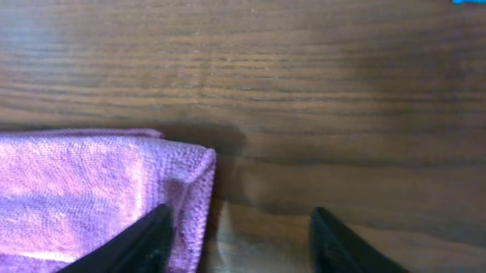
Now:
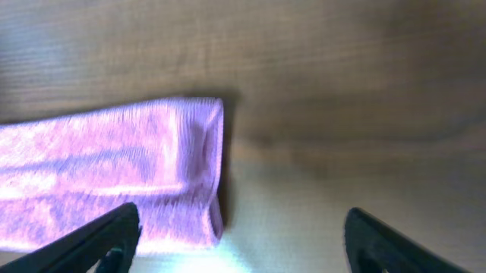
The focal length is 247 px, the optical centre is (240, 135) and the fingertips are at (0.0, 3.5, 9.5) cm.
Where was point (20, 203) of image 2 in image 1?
out of view
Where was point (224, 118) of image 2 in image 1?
[215, 174]
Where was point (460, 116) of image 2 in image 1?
out of view
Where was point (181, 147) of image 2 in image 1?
[145, 209]
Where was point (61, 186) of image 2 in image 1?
out of view
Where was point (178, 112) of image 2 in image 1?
[149, 158]
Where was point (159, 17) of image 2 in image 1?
[148, 23]
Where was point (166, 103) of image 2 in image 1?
[136, 141]
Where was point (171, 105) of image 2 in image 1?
[142, 144]
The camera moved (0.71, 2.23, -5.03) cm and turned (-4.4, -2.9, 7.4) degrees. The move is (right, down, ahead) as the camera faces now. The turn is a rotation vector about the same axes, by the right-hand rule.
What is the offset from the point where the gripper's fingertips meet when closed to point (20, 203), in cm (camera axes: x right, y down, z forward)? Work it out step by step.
Same point in image 1: out of view, so can't triangulate
Depth by eye ~ 20.8 cm
Right of the camera ~ -18.8 cm
Down from the camera ~ 5.8 cm
From the fingertips = (right, down, depth) - fingertips = (-18.8, 5.8, 20.8) - (0.0, 3.5, 9.5) = (-18.8, 2.3, 11.3) cm
Is that point where the fingertips would close? no
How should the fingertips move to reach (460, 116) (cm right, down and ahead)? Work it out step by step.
Same point in image 1: out of view, so can't triangulate
Depth by eye ~ 15.4 cm
Right of the camera ~ 13.9 cm
Down from the camera ~ -1.2 cm
From the fingertips = (right, down, depth) - fingertips = (13.9, -1.2, 15.4) - (0.0, 3.5, 9.5) = (13.9, -4.7, 5.9) cm
Is that point where the fingertips would close? no
